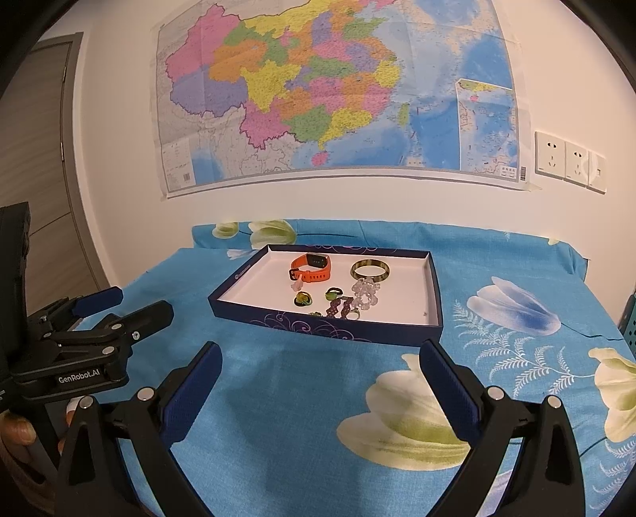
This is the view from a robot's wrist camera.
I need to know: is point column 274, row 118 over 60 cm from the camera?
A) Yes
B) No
B)

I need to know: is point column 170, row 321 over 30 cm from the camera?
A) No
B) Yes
A)

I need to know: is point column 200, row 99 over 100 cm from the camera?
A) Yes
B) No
B)

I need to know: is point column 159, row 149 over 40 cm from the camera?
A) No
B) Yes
B)

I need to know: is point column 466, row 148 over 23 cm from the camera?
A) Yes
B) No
A)

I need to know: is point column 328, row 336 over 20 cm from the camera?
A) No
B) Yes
B)

